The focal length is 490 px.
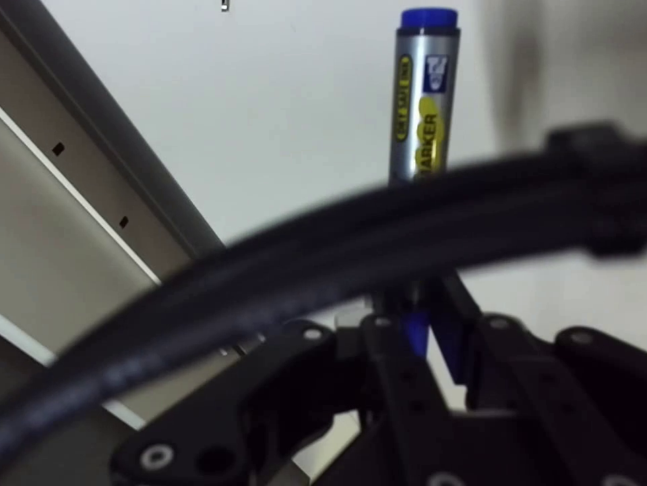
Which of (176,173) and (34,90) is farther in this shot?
(34,90)

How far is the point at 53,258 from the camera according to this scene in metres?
0.50

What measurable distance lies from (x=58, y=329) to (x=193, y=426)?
482mm

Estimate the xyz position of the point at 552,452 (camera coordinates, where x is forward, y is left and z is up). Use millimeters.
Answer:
(80, -37, -34)

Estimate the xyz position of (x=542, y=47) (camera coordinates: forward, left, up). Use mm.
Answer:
(296, -131, 117)

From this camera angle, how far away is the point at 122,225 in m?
0.56

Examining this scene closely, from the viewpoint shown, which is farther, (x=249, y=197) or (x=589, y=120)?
(x=249, y=197)

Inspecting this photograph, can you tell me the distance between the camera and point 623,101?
311mm

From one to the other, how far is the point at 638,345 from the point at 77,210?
0.59 m

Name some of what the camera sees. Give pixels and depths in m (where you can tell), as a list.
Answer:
- cable [323,262]
- slanted marker [424,102]: 0.140 m

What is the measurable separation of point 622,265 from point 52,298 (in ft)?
1.74

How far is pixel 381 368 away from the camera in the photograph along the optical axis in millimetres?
100

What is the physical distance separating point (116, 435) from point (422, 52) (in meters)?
0.57

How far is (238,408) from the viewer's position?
0.09 m

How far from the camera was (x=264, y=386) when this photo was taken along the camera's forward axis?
10.0 centimetres

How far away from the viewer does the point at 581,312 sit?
46.8cm

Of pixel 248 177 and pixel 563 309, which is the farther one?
pixel 563 309

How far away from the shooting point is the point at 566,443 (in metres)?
0.08
